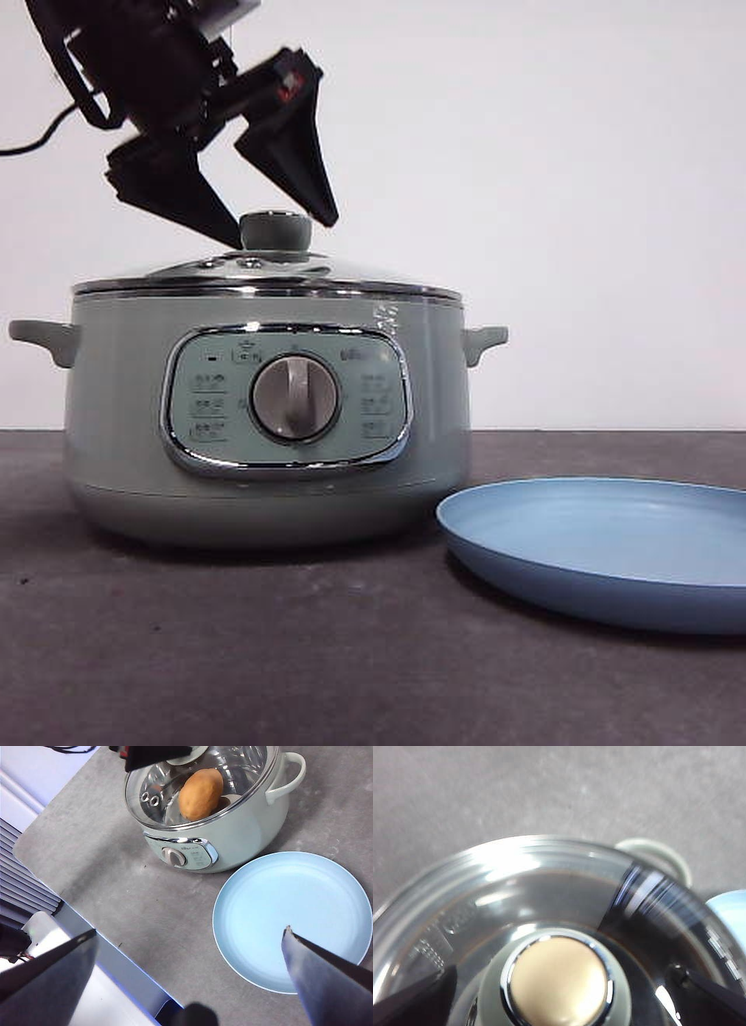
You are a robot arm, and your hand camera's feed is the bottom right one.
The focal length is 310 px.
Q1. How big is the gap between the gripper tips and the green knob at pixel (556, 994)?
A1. Something like 0.9 cm.

